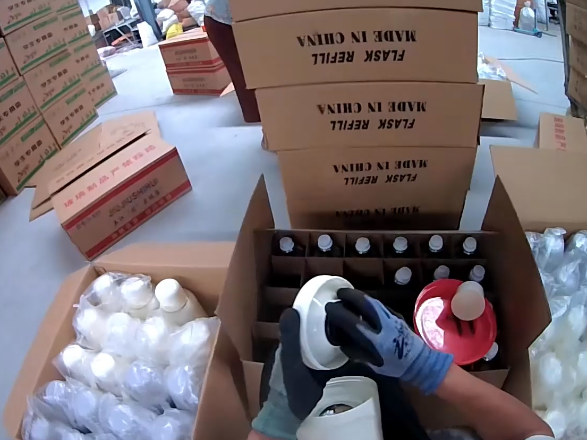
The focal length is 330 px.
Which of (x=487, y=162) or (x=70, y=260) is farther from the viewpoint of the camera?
(x=70, y=260)

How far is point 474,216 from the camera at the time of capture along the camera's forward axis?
43.57 inches

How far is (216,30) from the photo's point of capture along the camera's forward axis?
1.282 m

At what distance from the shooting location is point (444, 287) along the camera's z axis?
0.763m

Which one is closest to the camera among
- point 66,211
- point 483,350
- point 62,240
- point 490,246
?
point 483,350

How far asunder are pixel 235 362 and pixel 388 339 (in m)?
0.538

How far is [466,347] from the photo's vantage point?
26.11 inches

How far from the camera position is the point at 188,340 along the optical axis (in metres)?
0.742

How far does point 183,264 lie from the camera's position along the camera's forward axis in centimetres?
105.2

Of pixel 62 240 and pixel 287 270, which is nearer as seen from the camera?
pixel 287 270

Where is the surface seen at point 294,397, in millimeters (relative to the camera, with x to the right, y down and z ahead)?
(5, 207, 340)

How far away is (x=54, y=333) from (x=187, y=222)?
0.835 m

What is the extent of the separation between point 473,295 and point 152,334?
80.3 cm

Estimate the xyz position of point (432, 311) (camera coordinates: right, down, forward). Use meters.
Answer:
(0.362, 0.234, 0.766)

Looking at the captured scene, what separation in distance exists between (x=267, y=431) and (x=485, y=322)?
629 millimetres

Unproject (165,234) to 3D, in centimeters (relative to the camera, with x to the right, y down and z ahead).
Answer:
(-58.9, 6.7, 142.4)

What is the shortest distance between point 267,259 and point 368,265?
0.301 meters

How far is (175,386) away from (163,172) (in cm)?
113.6

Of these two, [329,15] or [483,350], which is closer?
[483,350]

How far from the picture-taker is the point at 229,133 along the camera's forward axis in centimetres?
212.4

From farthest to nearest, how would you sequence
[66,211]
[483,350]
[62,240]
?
[62,240] > [66,211] > [483,350]

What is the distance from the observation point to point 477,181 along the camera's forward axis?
3.349 feet

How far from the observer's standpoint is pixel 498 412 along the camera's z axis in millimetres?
320
